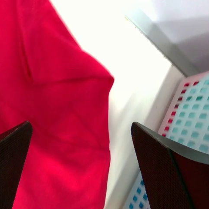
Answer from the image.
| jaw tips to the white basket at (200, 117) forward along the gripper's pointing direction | 1.8 cm |
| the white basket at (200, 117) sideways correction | right by 12.1 cm |
